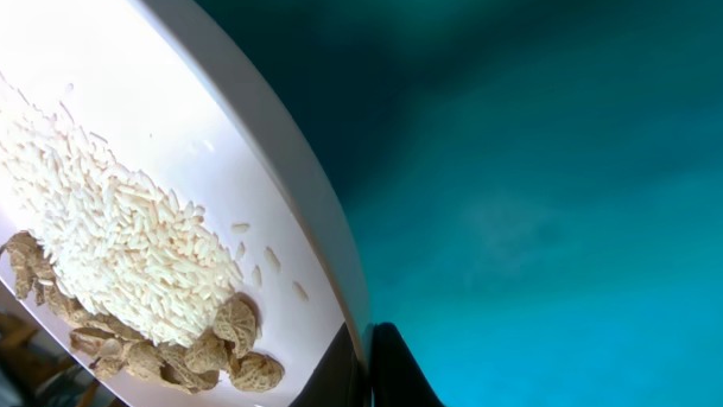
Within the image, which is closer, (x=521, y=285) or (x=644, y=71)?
(x=644, y=71)

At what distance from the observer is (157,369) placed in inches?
5.32

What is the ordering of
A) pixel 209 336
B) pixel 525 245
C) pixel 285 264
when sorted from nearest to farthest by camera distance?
pixel 285 264 < pixel 209 336 < pixel 525 245

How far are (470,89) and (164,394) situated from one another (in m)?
0.155

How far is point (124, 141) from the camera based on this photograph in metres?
0.090

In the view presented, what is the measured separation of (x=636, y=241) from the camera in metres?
0.124

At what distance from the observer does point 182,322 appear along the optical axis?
4.57 inches

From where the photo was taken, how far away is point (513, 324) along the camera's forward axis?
0.559ft

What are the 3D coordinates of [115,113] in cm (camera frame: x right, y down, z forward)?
(-5.5, -2.0, 8.6)

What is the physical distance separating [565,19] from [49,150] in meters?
0.138

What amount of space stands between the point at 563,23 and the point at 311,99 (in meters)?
0.085

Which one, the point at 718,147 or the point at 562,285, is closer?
the point at 718,147

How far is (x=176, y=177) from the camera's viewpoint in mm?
90

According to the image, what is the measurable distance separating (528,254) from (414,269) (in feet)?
0.168

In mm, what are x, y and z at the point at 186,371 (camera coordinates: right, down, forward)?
(-59, 57, 131)

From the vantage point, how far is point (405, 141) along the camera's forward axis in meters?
0.139

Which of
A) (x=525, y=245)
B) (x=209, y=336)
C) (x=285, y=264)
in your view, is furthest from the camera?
(x=525, y=245)

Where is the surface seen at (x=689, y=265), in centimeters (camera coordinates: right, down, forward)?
(10.6, 2.0, 12.1)

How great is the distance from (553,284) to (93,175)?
157 millimetres

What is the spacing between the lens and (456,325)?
0.615 ft

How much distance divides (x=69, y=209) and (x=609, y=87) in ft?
0.498

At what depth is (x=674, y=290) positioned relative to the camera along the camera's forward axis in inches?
5.05
